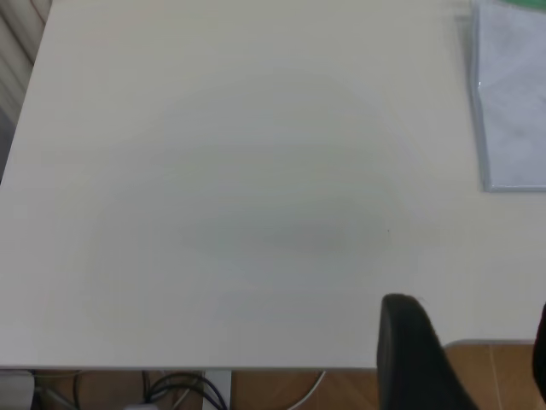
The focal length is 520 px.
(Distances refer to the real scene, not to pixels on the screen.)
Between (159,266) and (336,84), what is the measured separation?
0.902 feet

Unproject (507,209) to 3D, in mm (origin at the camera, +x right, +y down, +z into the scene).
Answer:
(220, -2, 509)

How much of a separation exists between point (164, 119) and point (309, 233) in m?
0.205

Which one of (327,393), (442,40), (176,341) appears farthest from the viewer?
(327,393)

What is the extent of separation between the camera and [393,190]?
1.710 ft

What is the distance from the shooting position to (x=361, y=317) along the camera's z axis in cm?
46.8

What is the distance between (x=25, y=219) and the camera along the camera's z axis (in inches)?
20.50

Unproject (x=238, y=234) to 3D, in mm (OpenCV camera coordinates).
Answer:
(-39, 23, 506)

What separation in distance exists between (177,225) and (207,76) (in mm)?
184

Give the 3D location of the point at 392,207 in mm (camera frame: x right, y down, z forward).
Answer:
(112, -4, 514)

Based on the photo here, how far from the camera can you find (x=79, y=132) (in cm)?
56.3

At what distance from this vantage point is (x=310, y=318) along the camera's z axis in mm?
469

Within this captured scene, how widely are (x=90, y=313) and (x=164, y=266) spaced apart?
7.6 centimetres

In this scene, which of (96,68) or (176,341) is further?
(96,68)

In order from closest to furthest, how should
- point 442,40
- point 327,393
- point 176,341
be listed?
point 176,341 < point 442,40 < point 327,393

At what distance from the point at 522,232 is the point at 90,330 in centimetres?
40.9

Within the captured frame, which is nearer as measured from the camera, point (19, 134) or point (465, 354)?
point (19, 134)

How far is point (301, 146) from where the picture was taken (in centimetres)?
54.7

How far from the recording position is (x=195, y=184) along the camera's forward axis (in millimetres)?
531

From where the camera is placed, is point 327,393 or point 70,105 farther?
point 327,393

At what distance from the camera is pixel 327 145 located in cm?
54.6

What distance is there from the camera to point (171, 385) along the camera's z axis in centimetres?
133.1

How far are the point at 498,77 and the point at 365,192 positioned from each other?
20.1 cm
